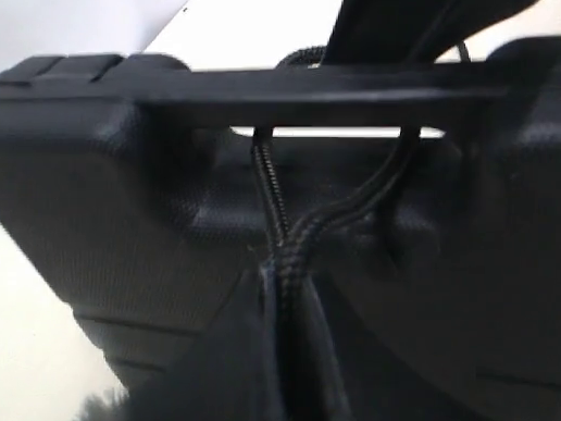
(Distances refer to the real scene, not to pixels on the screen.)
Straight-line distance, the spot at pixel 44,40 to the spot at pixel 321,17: 26.6 centimetres.
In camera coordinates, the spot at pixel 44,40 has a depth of 48.5 centimetres.
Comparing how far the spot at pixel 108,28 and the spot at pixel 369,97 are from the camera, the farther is the spot at pixel 108,28.
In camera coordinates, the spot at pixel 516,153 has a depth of 12.0 centimetres.
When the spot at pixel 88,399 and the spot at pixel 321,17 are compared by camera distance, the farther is the spot at pixel 321,17.
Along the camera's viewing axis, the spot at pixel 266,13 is 57.7 centimetres out.
